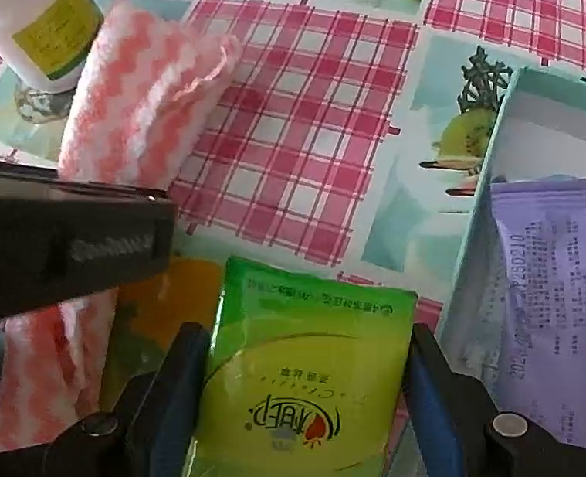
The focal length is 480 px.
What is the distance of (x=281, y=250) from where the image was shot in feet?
0.565

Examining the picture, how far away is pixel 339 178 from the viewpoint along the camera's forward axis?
0.584ft

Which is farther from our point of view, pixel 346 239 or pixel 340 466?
pixel 346 239

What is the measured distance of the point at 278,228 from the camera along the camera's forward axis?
0.176 metres

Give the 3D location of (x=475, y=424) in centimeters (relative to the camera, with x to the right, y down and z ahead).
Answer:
(3.4, 3.5, 7.9)

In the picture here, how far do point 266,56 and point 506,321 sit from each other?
0.506 ft

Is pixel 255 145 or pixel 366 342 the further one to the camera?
pixel 255 145

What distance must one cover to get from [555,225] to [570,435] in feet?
0.198

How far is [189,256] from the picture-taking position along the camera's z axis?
178 mm

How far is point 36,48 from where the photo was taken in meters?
0.188

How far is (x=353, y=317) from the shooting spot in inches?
4.05

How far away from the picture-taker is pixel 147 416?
0.266 feet

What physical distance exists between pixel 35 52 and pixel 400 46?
0.561 ft

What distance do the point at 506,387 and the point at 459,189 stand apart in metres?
0.079

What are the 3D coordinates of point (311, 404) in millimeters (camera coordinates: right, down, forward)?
(4, 37, 100)

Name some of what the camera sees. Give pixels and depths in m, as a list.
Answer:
- green tissue pack (303, 383): 0.100 m

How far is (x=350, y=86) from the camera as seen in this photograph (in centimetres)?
19.3

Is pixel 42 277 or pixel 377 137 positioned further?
pixel 377 137
